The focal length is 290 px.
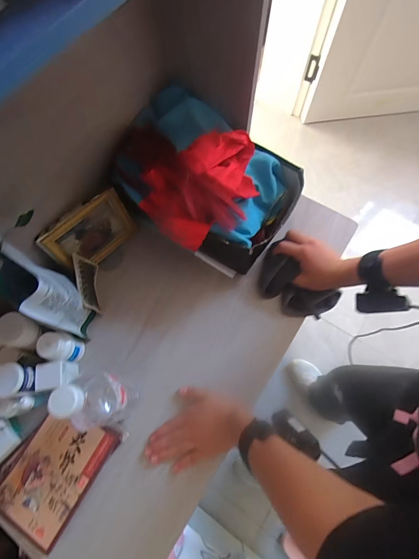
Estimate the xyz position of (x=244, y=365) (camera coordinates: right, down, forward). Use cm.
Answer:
(6.2, 15.6, 53.1)

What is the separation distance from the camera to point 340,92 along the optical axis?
1511 millimetres

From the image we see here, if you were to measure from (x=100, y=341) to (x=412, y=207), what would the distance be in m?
1.856

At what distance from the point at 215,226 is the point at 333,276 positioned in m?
0.220

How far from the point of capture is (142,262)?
600 millimetres

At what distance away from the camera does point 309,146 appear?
1.568 m

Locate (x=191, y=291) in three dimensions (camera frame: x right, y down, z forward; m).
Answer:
(-0.037, 0.024, 0.589)

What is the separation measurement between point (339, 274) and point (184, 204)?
0.288 metres

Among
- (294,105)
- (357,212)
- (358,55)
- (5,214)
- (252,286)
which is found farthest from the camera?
(357,212)

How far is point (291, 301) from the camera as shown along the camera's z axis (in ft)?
1.800

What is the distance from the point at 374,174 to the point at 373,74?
48.5 centimetres

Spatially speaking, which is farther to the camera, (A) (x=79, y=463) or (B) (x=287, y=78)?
(B) (x=287, y=78)

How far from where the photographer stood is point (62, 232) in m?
0.488

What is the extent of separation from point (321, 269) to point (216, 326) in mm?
218

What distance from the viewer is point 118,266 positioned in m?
0.591

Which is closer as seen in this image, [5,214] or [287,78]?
[5,214]

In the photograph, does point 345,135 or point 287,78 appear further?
point 345,135

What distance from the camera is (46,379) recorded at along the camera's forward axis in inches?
17.69

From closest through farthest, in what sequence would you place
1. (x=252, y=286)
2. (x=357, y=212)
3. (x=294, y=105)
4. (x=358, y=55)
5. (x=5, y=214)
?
(x=5, y=214) → (x=252, y=286) → (x=358, y=55) → (x=294, y=105) → (x=357, y=212)

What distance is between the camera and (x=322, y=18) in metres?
1.291

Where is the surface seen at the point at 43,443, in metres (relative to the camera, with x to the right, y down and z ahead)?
(-0.266, 0.261, 0.452)

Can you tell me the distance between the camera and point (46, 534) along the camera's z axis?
407mm

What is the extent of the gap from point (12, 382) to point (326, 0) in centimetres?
173.2
